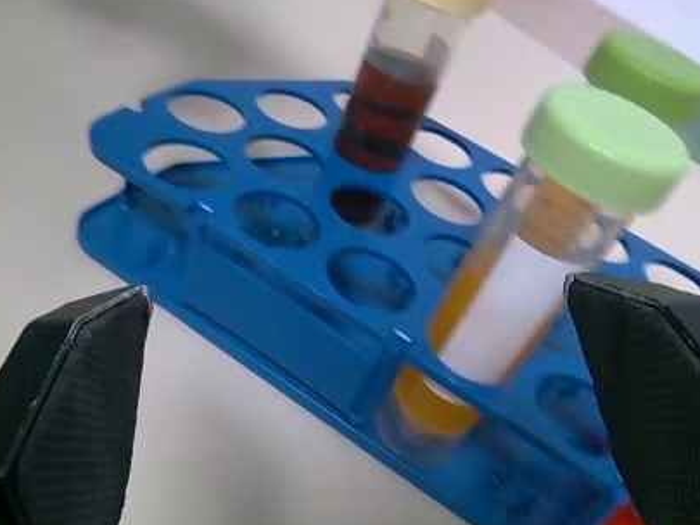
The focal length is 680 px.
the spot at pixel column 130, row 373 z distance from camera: 3.6 inches
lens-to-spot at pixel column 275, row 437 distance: 8.1 inches
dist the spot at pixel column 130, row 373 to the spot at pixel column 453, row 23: 6.7 inches
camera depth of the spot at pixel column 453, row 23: 8.7 inches
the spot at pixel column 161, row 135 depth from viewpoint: 8.9 inches
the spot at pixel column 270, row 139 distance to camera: 9.8 inches
